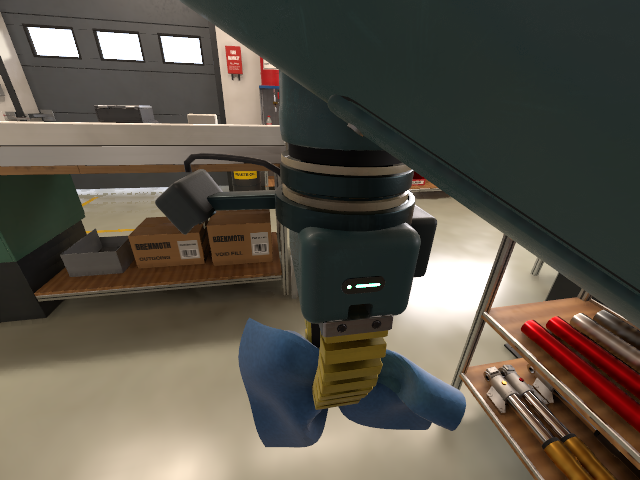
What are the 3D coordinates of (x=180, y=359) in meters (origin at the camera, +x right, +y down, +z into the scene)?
(-0.716, 0.614, 1.405)

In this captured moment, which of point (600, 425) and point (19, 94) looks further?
point (19, 94)

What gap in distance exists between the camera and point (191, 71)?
3568 millimetres

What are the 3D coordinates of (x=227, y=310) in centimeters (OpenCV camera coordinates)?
(-59.0, 45.0, 174.6)

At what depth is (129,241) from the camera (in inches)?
67.80

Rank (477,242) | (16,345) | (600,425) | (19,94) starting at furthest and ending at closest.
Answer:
1. (19,94)
2. (477,242)
3. (16,345)
4. (600,425)

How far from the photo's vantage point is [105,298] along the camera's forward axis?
182.2 cm

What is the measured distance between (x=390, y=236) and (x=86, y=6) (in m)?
4.838

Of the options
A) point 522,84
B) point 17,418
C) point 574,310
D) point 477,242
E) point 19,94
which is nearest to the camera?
point 522,84

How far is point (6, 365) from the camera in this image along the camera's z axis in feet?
4.424

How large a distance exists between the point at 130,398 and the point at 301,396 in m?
1.440

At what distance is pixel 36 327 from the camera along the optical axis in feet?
5.173

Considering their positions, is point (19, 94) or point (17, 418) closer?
point (17, 418)

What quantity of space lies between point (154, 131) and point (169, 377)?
1.183 m

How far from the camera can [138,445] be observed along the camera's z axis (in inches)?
41.31

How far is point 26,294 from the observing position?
1560mm

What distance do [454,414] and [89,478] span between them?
1.392 meters

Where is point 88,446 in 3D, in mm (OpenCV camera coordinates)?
(-882, 787, 1042)

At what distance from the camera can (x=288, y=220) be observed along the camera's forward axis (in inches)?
4.79

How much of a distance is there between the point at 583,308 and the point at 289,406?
4.372 feet

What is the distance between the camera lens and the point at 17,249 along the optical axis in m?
1.473

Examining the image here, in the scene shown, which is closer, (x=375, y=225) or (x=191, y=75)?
(x=375, y=225)

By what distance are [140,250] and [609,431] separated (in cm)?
217.3
